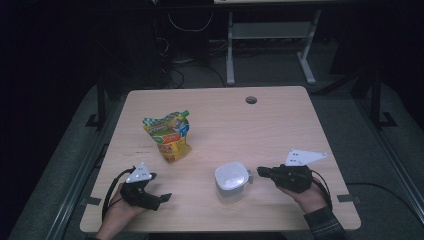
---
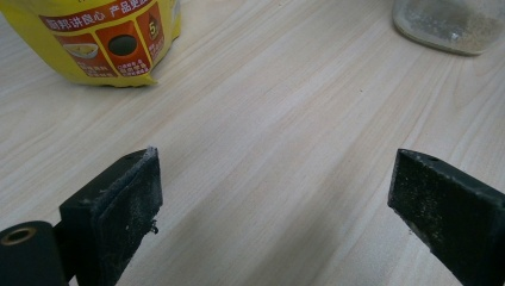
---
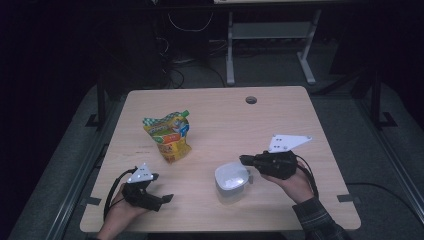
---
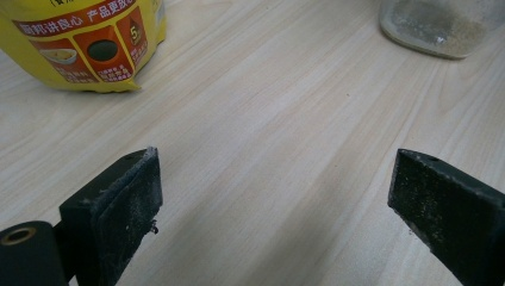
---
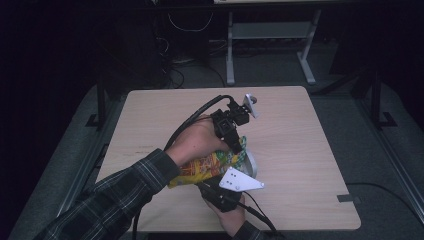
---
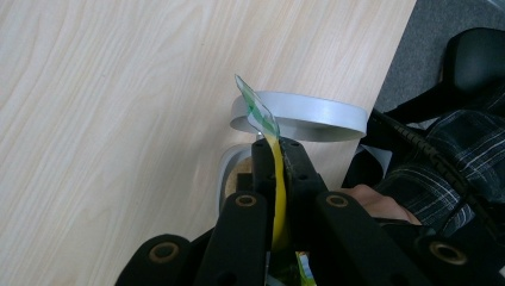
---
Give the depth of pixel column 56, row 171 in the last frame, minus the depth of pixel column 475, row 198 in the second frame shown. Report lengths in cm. 20.3 centimetres
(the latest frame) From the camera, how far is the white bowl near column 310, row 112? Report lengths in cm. 11.8 centimetres
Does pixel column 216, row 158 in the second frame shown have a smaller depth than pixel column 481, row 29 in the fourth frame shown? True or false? True
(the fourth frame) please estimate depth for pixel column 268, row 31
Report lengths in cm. 18.5 centimetres
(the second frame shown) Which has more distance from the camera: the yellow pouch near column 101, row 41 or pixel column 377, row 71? Pixel column 377, row 71
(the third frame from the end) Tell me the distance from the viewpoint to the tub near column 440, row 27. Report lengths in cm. 19.2 centimetres
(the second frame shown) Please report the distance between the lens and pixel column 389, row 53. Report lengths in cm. 18.1 centimetres
